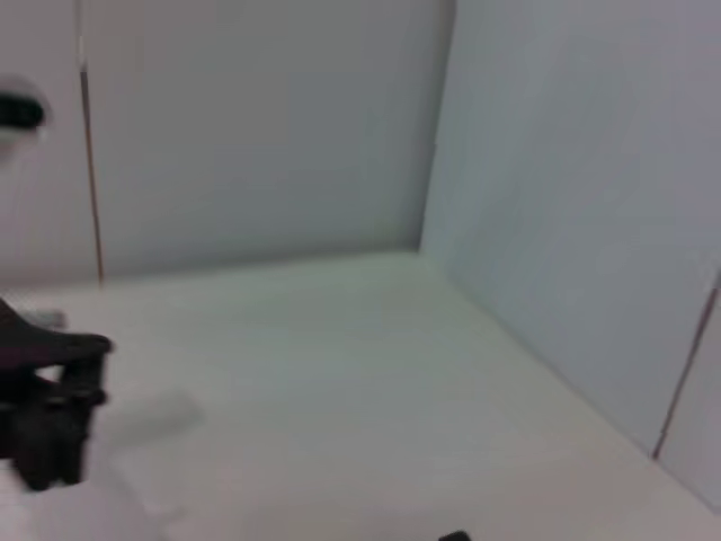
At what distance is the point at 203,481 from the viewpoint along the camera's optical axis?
460 mm

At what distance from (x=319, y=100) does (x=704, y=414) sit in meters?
0.49

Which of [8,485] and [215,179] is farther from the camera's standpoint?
[215,179]

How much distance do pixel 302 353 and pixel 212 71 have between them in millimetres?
303

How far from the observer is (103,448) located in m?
0.47

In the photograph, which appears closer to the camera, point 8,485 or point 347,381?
point 8,485

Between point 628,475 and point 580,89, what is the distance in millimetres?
314

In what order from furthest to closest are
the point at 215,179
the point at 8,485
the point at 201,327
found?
the point at 215,179, the point at 201,327, the point at 8,485

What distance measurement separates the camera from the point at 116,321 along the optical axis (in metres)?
0.60

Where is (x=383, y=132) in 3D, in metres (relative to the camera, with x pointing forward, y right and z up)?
(0.799, 0.018, 0.165)

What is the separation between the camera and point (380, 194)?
0.84 metres

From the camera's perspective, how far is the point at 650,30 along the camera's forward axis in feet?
1.68

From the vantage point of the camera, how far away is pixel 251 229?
0.80 m

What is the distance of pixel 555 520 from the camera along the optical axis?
47.1 cm

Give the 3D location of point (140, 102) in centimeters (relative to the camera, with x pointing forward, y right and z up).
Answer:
(67.5, -22.4, 16.8)

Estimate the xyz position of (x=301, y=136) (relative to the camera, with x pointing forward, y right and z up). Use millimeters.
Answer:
(763, -75, 152)

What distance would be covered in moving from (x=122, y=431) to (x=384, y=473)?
19.0 cm

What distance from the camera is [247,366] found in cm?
57.1

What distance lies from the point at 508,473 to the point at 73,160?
501 millimetres

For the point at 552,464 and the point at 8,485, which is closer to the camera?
the point at 8,485

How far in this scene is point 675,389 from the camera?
52.7cm

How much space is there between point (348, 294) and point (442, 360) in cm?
13.0

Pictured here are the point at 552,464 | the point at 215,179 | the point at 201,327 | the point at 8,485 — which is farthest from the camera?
the point at 215,179
